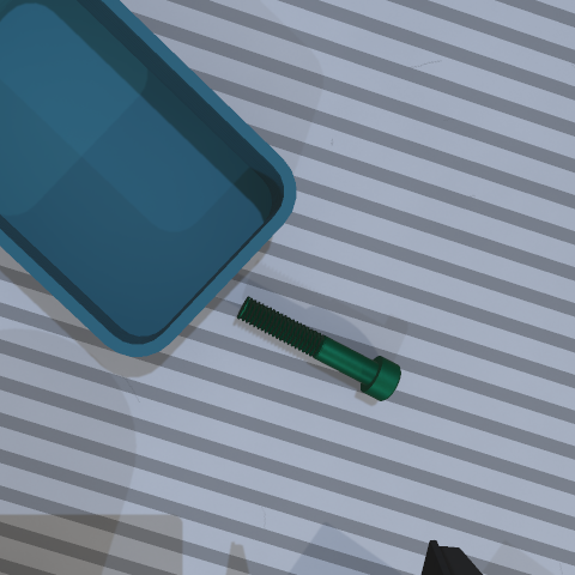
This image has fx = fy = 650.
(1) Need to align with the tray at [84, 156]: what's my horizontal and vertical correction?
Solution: Slide 1.7 inches left and 0.8 inches up.
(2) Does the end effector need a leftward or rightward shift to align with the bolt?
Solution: Right, judging by the image.
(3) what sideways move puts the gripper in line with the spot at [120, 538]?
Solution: Best guess: 1.2 inches left.
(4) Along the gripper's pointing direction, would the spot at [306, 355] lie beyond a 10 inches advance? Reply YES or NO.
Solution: NO.
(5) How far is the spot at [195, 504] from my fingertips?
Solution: The gap is 6.2 inches.
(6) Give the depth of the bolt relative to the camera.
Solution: 9.4 inches, roughly.
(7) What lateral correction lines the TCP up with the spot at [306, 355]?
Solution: Should be 1.7 inches right.
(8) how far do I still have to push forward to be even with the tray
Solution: About 6.7 inches along the axis.
